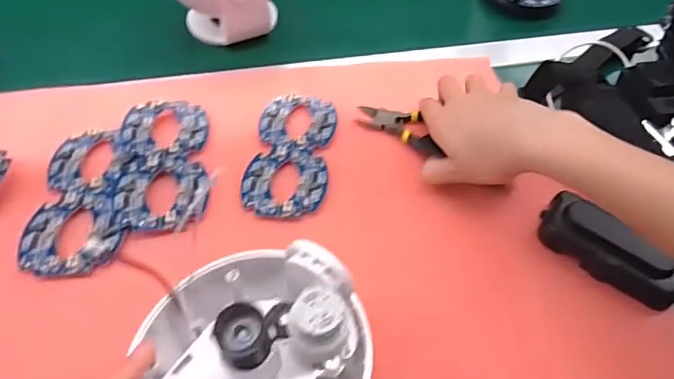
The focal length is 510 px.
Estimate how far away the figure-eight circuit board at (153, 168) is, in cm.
40.9
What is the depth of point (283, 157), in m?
0.42
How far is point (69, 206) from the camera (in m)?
0.38
